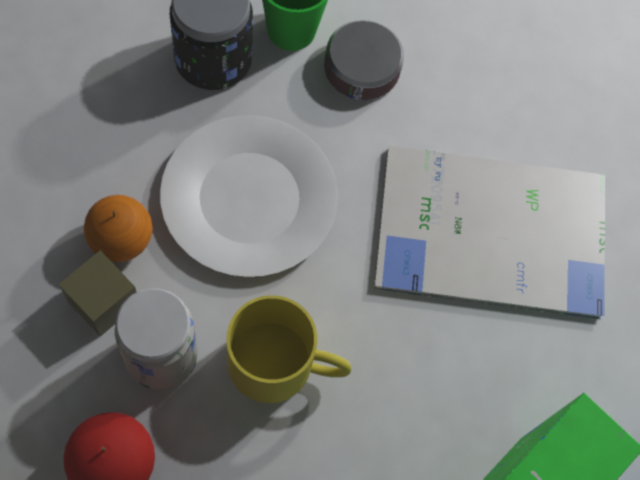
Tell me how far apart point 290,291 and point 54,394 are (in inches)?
9.76

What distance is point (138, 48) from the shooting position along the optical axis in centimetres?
109.4

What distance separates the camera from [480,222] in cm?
103.5

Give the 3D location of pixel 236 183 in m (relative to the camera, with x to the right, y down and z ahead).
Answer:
(-0.087, -0.059, 1.038)

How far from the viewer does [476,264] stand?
1017mm

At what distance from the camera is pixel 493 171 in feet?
3.47

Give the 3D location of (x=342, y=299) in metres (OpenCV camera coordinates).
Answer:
(0.023, 0.060, 1.003)

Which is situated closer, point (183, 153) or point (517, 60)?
point (183, 153)

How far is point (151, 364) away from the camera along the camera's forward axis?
2.861 ft

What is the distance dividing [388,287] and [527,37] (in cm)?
35.3

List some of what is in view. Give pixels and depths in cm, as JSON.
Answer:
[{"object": "cube", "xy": [97, 292], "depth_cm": 93.4}, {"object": "mug", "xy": [276, 350], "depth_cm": 97.4}]

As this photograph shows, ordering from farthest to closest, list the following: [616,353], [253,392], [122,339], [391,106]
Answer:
[391,106]
[616,353]
[253,392]
[122,339]

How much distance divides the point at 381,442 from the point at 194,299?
0.23m

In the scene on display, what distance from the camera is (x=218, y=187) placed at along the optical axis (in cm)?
103.5

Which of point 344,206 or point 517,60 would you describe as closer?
point 344,206

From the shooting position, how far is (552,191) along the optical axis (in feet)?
3.46

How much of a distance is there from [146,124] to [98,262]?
186 mm

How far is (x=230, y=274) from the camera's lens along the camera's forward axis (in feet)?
3.24
